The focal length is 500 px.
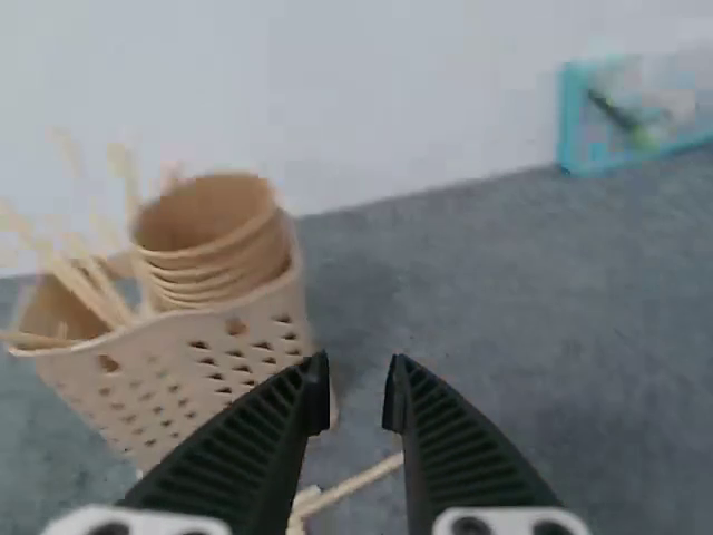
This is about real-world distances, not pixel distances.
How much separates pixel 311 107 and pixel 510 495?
454mm

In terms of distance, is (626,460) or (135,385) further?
(626,460)

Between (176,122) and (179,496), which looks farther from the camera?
(176,122)

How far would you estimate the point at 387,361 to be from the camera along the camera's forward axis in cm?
37.9

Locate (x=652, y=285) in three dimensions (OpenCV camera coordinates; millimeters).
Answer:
(231, 18, 390)

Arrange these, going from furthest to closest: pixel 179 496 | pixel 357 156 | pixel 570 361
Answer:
pixel 357 156 → pixel 570 361 → pixel 179 496

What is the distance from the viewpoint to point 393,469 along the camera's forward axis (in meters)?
0.323

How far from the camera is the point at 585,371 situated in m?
0.349

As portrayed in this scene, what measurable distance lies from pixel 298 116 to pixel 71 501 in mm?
365

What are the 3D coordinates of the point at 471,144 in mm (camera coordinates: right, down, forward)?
(125, -122, 524)

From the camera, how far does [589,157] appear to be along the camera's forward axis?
0.502m

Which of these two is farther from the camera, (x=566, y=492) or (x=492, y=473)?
(x=566, y=492)

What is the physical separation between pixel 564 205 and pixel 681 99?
6.16 inches

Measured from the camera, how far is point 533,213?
468mm

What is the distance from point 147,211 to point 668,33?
0.486m

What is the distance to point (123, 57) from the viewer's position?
44.1cm

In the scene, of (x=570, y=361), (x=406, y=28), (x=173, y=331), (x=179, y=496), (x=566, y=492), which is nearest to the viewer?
(x=179, y=496)

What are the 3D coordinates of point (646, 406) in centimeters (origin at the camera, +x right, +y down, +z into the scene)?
(19.0, 9.3, 32.7)

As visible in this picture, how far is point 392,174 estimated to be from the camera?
0.539 m

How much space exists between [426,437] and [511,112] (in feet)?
1.544

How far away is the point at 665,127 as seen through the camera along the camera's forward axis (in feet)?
1.621

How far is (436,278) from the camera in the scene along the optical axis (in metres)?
0.430

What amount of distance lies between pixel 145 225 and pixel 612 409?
30.5 centimetres
